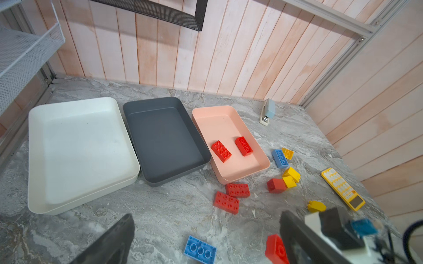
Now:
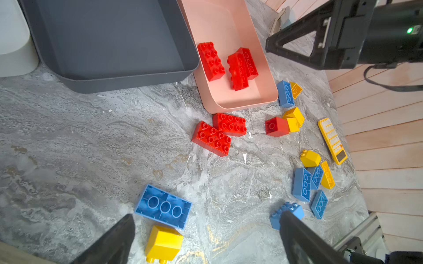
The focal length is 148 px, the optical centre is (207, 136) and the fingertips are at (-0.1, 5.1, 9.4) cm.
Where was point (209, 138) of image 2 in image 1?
[224, 202]
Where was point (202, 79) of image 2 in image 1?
[214, 164]
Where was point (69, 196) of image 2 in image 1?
[150, 245]
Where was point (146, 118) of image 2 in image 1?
[185, 195]
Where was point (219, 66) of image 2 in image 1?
[227, 152]
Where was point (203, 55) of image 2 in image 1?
[215, 149]
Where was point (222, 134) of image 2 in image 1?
[232, 198]
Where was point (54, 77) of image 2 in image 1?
[143, 181]
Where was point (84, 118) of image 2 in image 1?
[156, 200]
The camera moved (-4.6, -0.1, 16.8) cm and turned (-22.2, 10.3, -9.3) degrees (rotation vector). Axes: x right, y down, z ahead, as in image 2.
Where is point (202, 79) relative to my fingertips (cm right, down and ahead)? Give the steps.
Same point in image 1: (214, 164)
Lens distortion: small, but non-square pixels can throw off triangulation
Estimated depth ≈ 25.1 cm
Right of the camera ≈ -0.9 cm
Down from the camera ≈ -9.0 cm
From the fingertips = (right, down, depth) − fingertips = (-0.9, -9.0, 25.1) − (-0.1, 5.1, 9.4) = (-0.8, -14.1, 15.7) cm
Between the fingers? no
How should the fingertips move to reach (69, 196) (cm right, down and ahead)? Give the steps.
Same point in image 1: (150, 245)
Lens distortion: small
With the camera's turn undone = (150, 245) rotated by (22.2, -10.3, 9.3) degrees = (118, 168)
Shift in x = 118 − 69 = 49 px
Pixels from centre = 118 − 207 = -89 px
Depth = (focal length × move right − pixels from centre × move ahead) ÷ shift = (148 × (-4.6) − (-89) × 16.8) ÷ 49 = (-680.8 − (-1495.2)) ÷ 49 = 814.4 ÷ 49 = 16.6 cm
Right of the camera ≈ -15.5 cm
Down from the camera ≈ 6.4 cm
From the fingertips = (right, down, depth) − fingertips = (-15.5, 6.4, 16.6) − (-0.1, 5.1, 9.4) = (-15.4, 1.3, 7.2) cm
Between the fingers? no
